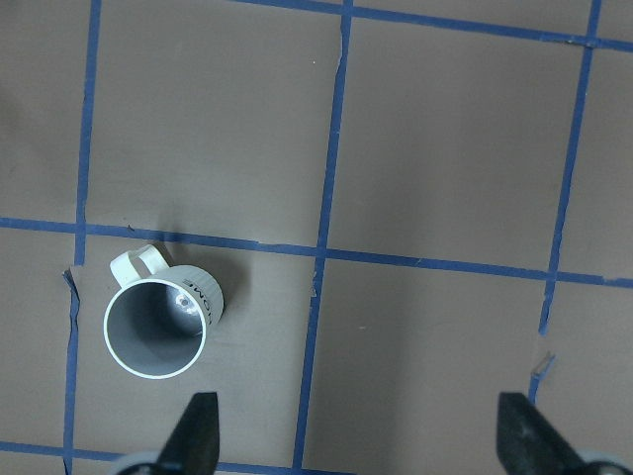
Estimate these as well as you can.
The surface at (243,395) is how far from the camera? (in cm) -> The camera is 45.6 centimeters from the surface at (243,395).
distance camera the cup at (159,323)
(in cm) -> About 42.9 centimeters from the camera.
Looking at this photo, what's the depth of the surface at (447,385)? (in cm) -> The surface at (447,385) sits about 46.1 centimeters away.
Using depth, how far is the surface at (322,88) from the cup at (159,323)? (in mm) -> Estimated: 265 millimeters.
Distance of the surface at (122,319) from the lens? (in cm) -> It's about 37.6 centimeters away.
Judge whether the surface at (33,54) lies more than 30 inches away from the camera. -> No
